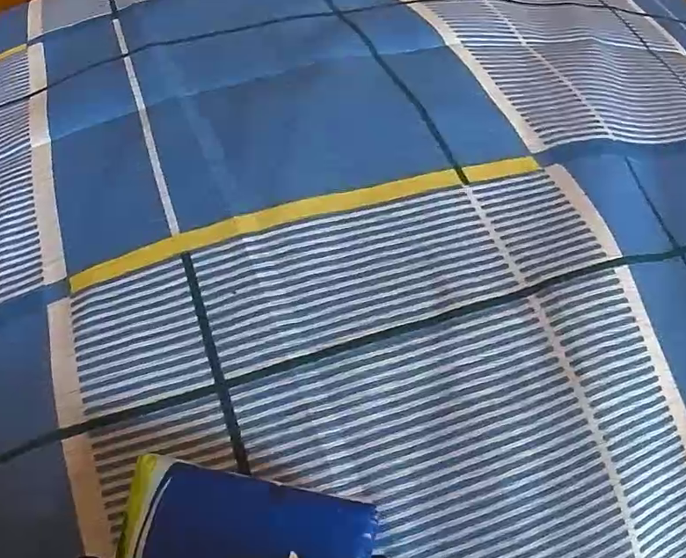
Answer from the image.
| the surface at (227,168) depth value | 19.2 centimetres |
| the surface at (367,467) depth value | 14.1 centimetres |
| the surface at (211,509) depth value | 9.5 centimetres |
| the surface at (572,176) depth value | 20.7 centimetres |
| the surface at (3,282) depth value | 16.3 centimetres |
